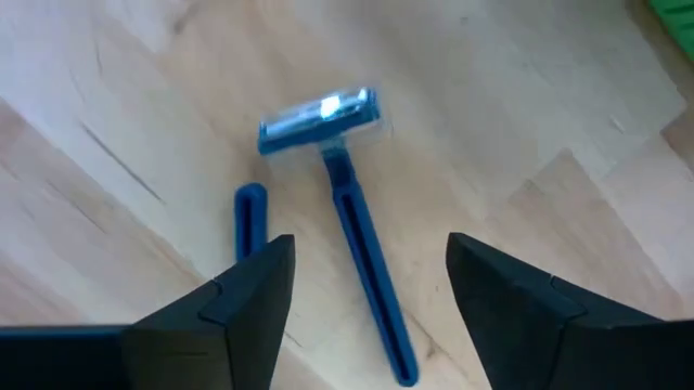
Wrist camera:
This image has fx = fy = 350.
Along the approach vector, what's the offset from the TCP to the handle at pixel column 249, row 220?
Approx. 0.017 m.
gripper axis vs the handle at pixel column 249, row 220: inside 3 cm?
no
